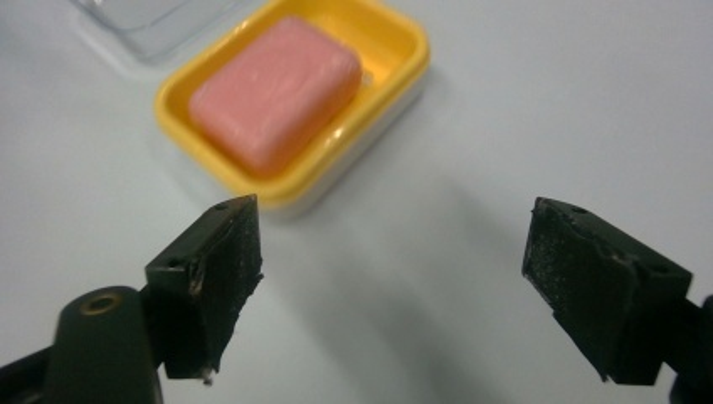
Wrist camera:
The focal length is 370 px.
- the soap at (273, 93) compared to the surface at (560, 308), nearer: The surface at (560, 308).
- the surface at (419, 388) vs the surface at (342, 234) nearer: The surface at (419, 388).
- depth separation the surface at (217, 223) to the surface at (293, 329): 89mm.
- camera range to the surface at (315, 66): 176mm.
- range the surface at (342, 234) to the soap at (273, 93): 76mm.
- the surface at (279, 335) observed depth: 167mm.
